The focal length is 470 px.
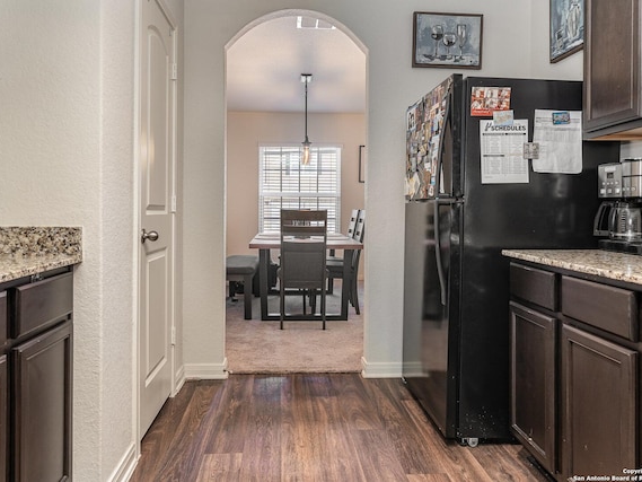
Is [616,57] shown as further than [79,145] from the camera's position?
Yes

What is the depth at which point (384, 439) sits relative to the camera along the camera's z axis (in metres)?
2.24

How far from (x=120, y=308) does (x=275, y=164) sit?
5506 millimetres

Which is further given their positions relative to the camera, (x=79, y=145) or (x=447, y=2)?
(x=447, y=2)

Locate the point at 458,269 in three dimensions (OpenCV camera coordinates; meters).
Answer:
(0.62, 0.13, 2.15)

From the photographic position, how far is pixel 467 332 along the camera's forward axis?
2.15 m

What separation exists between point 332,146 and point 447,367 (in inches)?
211

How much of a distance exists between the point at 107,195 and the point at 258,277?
11.8 feet

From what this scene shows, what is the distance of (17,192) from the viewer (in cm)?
153

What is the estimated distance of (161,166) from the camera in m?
2.45

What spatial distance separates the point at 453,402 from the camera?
2.16m

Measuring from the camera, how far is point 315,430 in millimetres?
2324

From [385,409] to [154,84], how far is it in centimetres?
208

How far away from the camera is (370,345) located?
3.09 meters

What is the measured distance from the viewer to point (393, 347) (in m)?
3.10

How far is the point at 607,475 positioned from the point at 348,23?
2.69 meters

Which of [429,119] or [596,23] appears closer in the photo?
[596,23]

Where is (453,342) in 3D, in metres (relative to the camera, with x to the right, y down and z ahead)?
(0.60, 0.46, 2.16)

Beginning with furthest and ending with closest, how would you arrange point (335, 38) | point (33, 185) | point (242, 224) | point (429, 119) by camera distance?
1. point (242, 224)
2. point (335, 38)
3. point (429, 119)
4. point (33, 185)

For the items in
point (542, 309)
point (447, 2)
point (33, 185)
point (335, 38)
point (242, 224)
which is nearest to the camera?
point (33, 185)

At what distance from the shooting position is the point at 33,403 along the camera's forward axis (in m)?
1.31

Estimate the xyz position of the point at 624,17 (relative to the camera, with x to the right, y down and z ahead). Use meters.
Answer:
(1.15, -0.84, 1.81)

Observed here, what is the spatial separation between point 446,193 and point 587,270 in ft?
2.56
